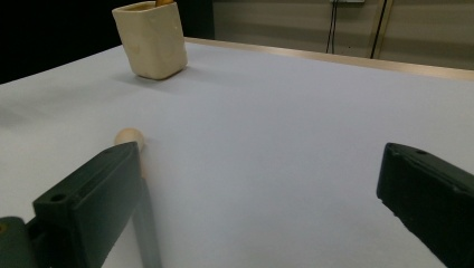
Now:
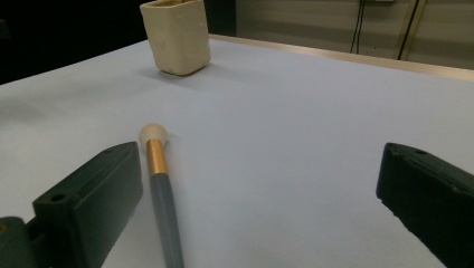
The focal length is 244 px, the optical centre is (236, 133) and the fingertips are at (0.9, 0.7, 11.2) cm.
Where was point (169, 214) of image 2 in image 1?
[148, 219]
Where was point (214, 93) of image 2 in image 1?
[191, 96]
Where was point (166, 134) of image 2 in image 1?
[142, 139]
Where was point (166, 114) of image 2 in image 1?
[143, 118]
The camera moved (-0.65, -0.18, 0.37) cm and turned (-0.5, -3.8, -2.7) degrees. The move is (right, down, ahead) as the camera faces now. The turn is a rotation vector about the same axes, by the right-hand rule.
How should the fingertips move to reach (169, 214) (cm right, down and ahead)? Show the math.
In image 1: (148, 219)
Lens distortion: small
With the camera's turn undone = (148, 219) rotated by (0.5, 3.8, 2.7) degrees = (162, 211)
Shift in x = 162 − 169 = -7 px, too small to triangulate
Depth ≈ 17.8 cm
Right of the camera = (x − centre x) × depth ÷ focal length = (169 − 236) × 17.8 ÷ 244 = -4.9 cm
Down from the camera = (y − centre y) × depth ÷ focal length = (214 − 133) × 17.8 ÷ 244 = 5.9 cm
Offset = (right, down, depth) − fingertips = (-4.9, 5.9, 17.8) − (0.9, 0.7, 11.2) = (-5.8, 5.2, 6.6) cm
Between the fingers? no
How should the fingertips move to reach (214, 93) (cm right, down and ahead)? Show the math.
In image 1: (191, 96)
Lens distortion: small
With the camera's turn undone = (191, 96) rotated by (0.5, 3.8, 2.7) degrees = (209, 93)
Shift in x = 209 − 214 = -5 px, too small to triangulate
Depth ≈ 35.1 cm
Right of the camera = (x − centre x) × depth ÷ focal length = (214 − 236) × 35.1 ÷ 244 = -3.2 cm
Down from the camera = (y − centre y) × depth ÷ focal length = (93 − 133) × 35.1 ÷ 244 = -5.8 cm
Offset = (right, down, depth) − fingertips = (-3.2, -5.8, 35.1) − (0.9, 0.7, 11.2) = (-4.1, -6.5, 23.9) cm
Between the fingers? no
